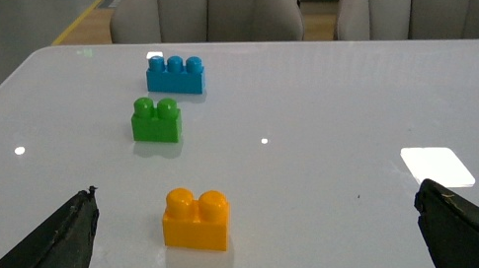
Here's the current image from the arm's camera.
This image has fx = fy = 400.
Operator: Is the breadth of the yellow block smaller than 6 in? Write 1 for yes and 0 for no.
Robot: 1
